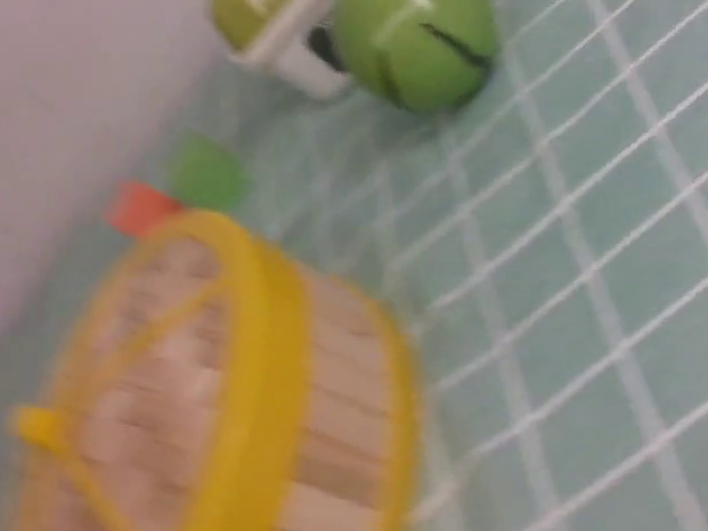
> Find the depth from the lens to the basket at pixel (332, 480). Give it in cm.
Close to 38.2cm.
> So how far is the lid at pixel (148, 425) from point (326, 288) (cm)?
Straight line: 8.9cm.
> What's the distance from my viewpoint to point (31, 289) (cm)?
That's 102.2cm.
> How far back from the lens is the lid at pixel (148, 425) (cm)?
About 40.6cm.
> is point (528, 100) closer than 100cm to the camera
Yes
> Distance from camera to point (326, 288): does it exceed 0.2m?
Yes
